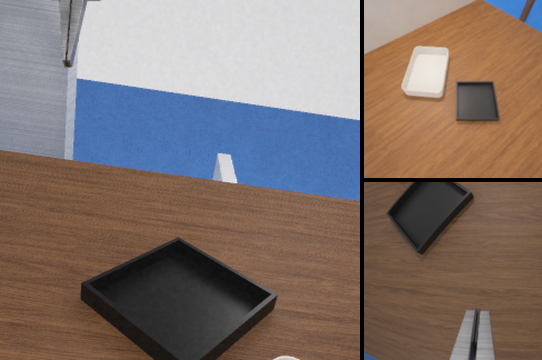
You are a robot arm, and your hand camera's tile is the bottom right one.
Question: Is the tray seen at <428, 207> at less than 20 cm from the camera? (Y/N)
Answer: N.

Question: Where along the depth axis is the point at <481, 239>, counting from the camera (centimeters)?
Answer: About 34.7 cm from the camera.

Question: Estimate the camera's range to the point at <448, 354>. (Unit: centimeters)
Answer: It's roughly 34.8 cm from the lens.

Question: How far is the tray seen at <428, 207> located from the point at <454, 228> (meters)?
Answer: Somewhere around 0.100 m.

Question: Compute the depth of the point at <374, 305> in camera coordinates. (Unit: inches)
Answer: The point at <374, 305> sits about 17.6 in away.

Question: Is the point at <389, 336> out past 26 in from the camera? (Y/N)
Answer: N.

